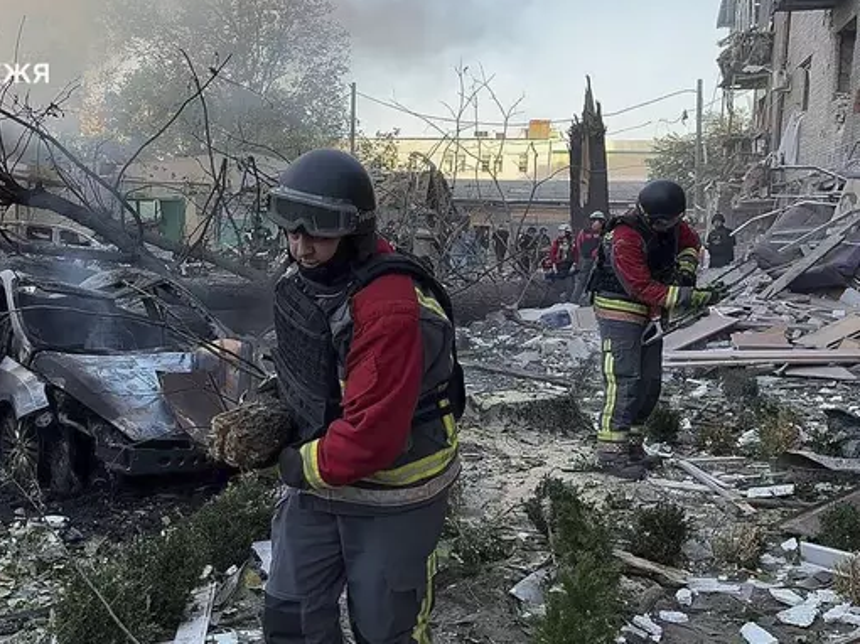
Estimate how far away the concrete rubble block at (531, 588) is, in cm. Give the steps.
Opposite edges: (509, 595), (551, 567)
True span ≈ 19.6 cm
Span in pixels = √((551 - 509)² + (595 - 567)²) = 50 px
Focal length ≈ 950 px
Depth = focal length · true span / span in pixels = 950 · 19.6 / 50 = 372.4 cm
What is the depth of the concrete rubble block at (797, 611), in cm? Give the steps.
Opposite edges: (778, 621), (819, 603)
True span ≈ 16.7 cm
Span in pixels = √((819 - 778)² + (621 - 603)²) = 45 px
Depth = focal length · true span / span in pixels = 950 · 16.7 / 45 = 352.6 cm
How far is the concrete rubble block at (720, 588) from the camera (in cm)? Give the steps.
Opposite edges: (687, 584), (752, 591)
True span ≈ 26.8 cm
Span in pixels = √((752 - 687)² + (591 - 584)²) = 65 px
Depth = focal length · true span / span in pixels = 950 · 26.8 / 65 = 391.7 cm
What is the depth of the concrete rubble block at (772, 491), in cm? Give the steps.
Opposite edges: (744, 494), (794, 489)
True span ≈ 27.3 cm
Span in pixels = √((794 - 744)² + (494 - 489)²) = 50 px
Depth = focal length · true span / span in pixels = 950 · 27.3 / 50 = 518.7 cm
